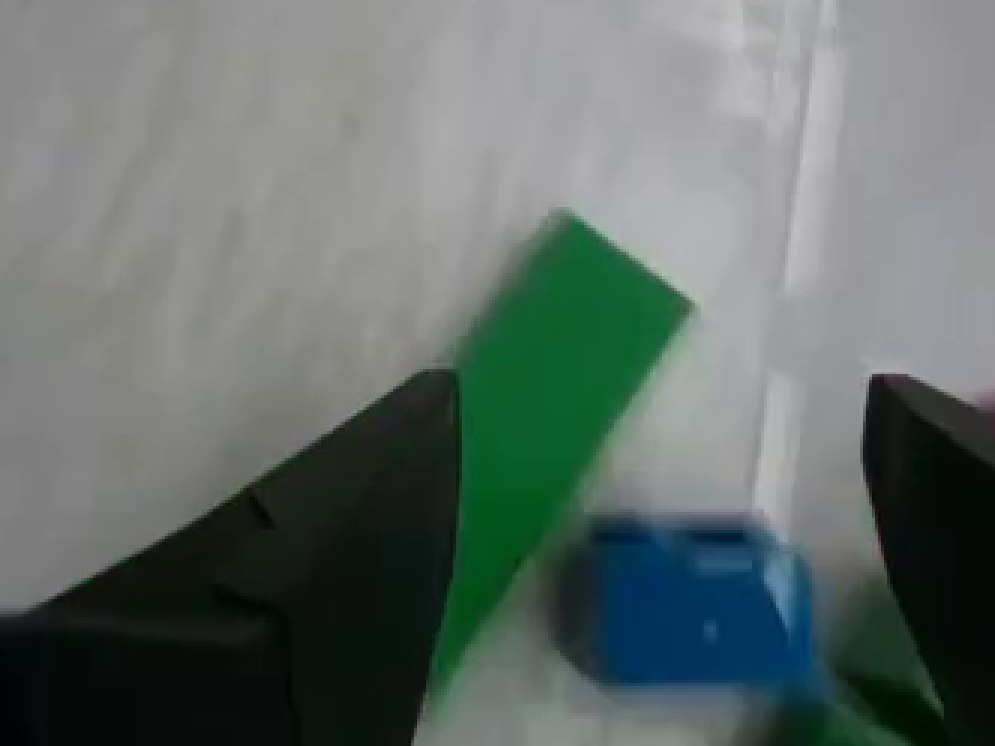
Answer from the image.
Looking at the blue block, how wide is it in cm? Leave out the unit.
Answer:
3.2
